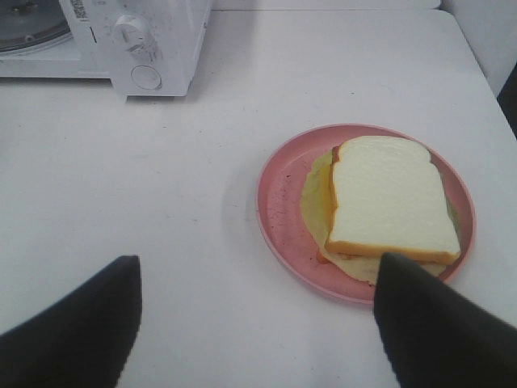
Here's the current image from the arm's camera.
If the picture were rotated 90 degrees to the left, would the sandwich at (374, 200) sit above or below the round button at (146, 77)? above
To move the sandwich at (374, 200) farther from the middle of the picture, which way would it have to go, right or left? right
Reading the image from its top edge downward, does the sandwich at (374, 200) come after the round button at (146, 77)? yes
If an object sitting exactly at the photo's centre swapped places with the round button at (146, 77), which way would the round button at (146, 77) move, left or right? right
